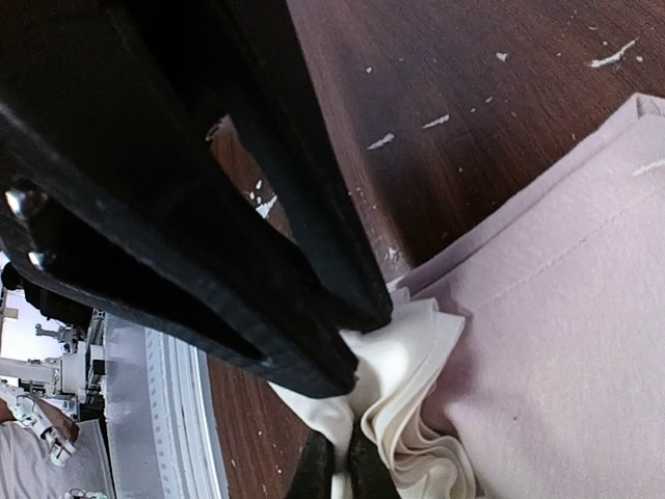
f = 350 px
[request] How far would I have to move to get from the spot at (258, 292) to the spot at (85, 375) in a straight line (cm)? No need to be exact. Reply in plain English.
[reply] The real-world distance between the spot at (258, 292) and the spot at (85, 375) is approximately 95 cm.
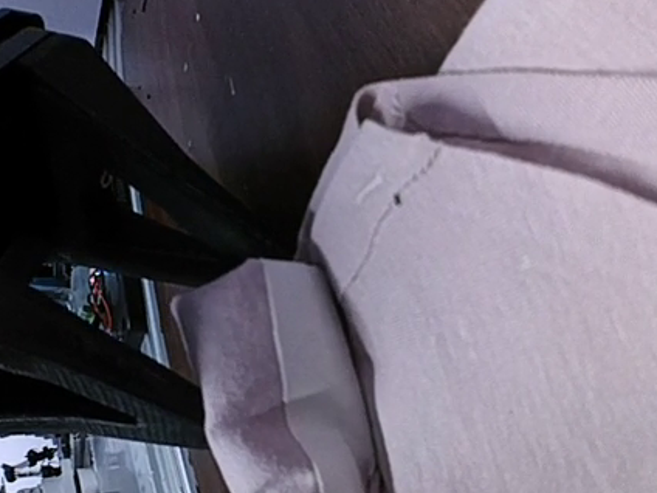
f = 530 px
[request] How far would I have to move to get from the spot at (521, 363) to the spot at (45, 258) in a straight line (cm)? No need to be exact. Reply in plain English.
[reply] The real-world distance between the spot at (521, 363) and the spot at (45, 258) is approximately 14 cm.
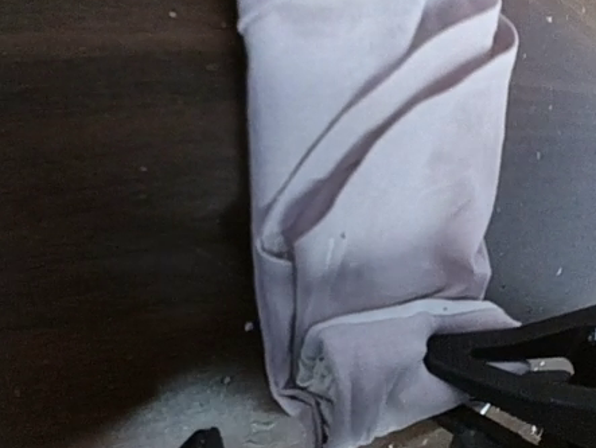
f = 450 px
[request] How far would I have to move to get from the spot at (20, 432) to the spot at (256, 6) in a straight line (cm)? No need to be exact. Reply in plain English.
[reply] The real-world distance between the spot at (20, 432) and the spot at (256, 6) is approximately 12 cm.
